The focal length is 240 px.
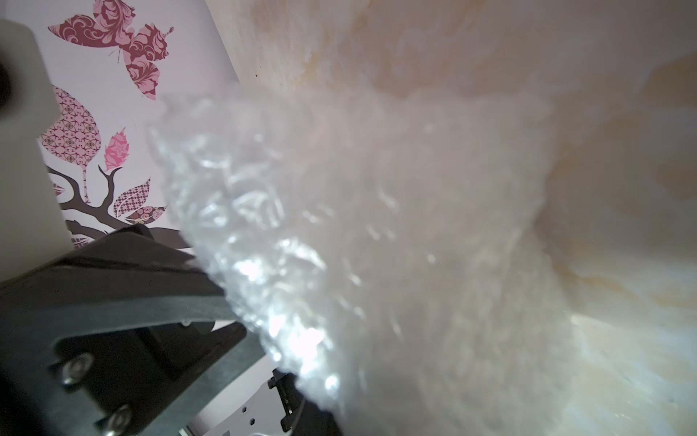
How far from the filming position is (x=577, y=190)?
77mm

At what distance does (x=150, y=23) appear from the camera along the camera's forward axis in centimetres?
49.0

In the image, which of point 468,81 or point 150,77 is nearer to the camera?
point 468,81

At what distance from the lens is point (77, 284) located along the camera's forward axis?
0.237 feet

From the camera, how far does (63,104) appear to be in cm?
45.3

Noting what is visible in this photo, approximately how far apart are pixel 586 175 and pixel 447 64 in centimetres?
6.0

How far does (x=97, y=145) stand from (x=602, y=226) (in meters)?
0.699

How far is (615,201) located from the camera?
70 millimetres

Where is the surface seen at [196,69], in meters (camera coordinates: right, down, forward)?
(-0.313, -0.289, 0.529)

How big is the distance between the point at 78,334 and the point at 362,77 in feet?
0.530

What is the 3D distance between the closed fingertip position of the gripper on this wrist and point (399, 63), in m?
0.124

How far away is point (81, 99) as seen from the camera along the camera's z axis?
462 mm

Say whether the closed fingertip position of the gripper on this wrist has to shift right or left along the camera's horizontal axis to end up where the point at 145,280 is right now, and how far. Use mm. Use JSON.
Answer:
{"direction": "left", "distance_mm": 62}

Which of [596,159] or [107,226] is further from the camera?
[107,226]

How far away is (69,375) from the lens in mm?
71

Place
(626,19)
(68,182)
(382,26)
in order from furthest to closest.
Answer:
(68,182), (382,26), (626,19)

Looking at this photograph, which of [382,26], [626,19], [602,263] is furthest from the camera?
[382,26]

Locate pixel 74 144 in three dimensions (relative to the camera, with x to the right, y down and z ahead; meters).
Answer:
(-0.509, -0.121, 0.464)

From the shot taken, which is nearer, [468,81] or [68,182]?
[468,81]

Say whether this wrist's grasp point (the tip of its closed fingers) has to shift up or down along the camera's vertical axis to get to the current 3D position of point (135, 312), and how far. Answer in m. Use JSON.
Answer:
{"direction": "up", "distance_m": 0.023}

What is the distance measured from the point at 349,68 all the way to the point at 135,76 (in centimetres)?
56.0

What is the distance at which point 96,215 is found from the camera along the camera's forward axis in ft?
1.594

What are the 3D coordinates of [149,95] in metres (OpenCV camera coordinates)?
(-0.395, -0.224, 0.502)

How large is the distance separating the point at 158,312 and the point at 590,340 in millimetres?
153

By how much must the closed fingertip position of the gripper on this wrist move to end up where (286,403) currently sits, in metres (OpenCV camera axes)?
(-0.070, 0.175, 0.213)

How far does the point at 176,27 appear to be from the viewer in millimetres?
507

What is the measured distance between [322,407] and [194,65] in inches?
25.79
